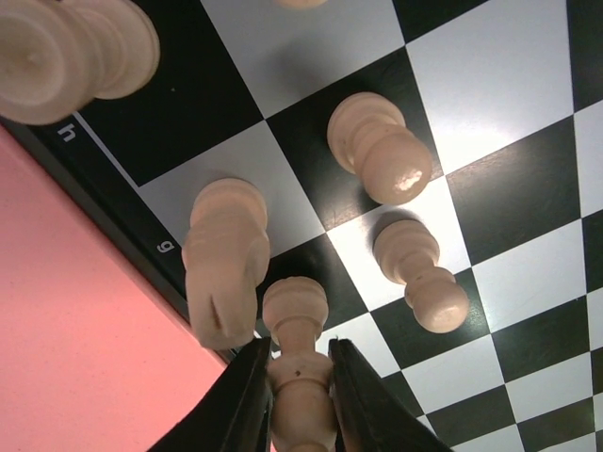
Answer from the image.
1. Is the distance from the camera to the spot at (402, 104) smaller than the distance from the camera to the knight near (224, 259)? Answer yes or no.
no
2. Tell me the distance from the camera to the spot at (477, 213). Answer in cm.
Looks like 9.5 centimetres.
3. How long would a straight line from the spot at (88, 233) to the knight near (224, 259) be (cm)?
About 4.9 centimetres, straight-line.
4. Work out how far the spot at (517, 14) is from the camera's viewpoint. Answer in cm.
It's about 7.2 centimetres away.
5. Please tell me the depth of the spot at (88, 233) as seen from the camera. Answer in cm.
Its depth is about 8.7 centimetres.
